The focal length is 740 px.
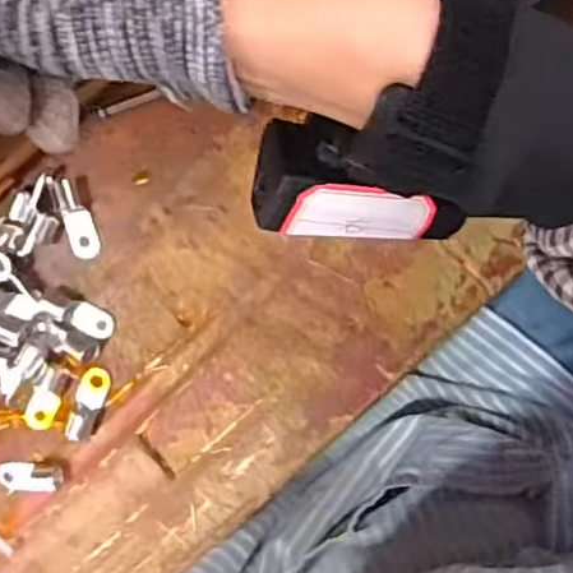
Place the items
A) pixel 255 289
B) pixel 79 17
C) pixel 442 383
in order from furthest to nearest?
pixel 442 383 → pixel 255 289 → pixel 79 17

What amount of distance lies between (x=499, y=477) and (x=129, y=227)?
255 millimetres

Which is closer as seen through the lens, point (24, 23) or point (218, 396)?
point (24, 23)

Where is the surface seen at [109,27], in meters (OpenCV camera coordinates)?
(-0.038, -0.056, 0.171)

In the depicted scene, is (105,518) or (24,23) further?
(105,518)

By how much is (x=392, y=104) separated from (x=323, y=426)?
177 mm

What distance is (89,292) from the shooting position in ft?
1.11

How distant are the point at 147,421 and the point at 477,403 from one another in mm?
239

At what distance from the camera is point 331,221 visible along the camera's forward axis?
245 millimetres

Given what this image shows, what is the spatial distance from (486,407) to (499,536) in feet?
0.35

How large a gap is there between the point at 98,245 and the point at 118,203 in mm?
21

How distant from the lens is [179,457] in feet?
1.11

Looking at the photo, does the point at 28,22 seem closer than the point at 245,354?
Yes

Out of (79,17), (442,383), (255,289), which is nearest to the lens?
(79,17)

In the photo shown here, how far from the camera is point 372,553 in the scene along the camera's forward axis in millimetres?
401

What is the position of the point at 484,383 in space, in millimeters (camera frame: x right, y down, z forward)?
(136, 66, 492)

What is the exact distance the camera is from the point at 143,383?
337mm

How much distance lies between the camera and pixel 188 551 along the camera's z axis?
338mm

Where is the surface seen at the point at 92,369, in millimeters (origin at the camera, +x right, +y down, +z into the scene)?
(-87, 38, 338)

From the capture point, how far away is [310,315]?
1.075ft

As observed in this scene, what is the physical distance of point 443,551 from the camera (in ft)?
1.27

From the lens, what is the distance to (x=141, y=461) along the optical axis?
34.0 centimetres

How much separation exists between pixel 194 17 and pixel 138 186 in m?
0.17
